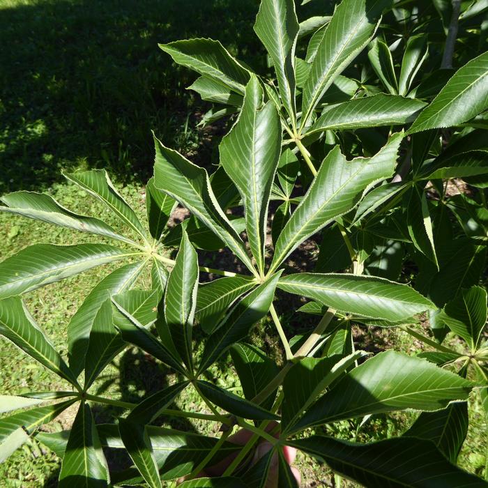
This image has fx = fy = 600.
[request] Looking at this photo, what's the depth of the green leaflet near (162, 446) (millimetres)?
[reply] ~405 mm
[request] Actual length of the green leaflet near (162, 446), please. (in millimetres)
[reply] ~140 mm
